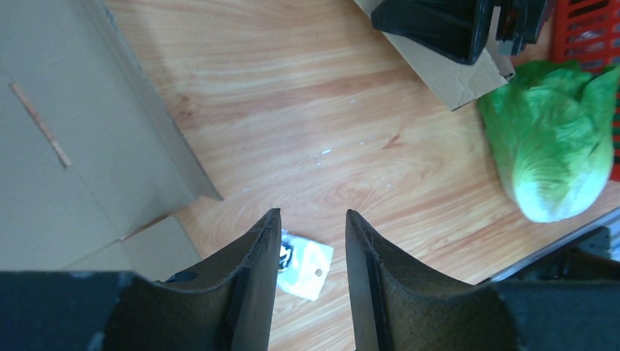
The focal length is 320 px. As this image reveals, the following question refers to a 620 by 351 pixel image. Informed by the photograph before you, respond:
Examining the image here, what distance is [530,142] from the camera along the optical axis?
0.984 ft

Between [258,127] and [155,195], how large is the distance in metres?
0.096

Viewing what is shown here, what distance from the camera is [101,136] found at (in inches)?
8.66

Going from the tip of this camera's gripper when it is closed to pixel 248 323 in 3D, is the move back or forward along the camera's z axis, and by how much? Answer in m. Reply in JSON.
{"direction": "back", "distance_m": 0.074}

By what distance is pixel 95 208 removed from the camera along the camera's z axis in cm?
22.3

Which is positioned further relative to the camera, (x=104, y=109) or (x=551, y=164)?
(x=551, y=164)

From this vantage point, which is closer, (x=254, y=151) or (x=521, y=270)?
(x=254, y=151)

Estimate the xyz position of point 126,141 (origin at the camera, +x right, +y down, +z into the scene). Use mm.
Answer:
(-136, -27, 226)

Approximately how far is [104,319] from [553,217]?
424 millimetres

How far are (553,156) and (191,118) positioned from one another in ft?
1.065

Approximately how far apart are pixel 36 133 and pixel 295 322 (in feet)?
0.826

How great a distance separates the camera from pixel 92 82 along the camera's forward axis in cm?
21.5

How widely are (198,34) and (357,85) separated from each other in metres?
0.143

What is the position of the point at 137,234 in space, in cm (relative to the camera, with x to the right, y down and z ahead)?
(-12.8, 4.0, 22.5)

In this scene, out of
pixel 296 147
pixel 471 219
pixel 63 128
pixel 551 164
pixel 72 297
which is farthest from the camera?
pixel 471 219

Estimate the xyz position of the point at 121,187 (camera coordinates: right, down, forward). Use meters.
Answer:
(-0.141, 0.007, 0.228)

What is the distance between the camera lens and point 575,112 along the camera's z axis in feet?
0.861

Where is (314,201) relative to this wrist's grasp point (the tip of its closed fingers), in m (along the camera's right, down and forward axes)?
(0.001, 0.004, 0.143)

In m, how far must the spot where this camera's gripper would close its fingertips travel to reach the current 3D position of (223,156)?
0.134

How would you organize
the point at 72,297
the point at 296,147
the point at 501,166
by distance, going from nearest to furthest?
the point at 72,297 → the point at 296,147 → the point at 501,166

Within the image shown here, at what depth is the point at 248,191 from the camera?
0.267 meters

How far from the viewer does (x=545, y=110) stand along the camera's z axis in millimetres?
280

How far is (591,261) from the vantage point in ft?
1.381

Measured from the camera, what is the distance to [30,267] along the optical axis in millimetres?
213

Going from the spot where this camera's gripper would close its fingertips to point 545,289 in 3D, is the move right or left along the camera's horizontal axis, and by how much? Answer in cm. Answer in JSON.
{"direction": "right", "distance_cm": 2.6}

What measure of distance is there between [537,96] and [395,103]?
4.89 inches

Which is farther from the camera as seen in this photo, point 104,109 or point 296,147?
point 296,147
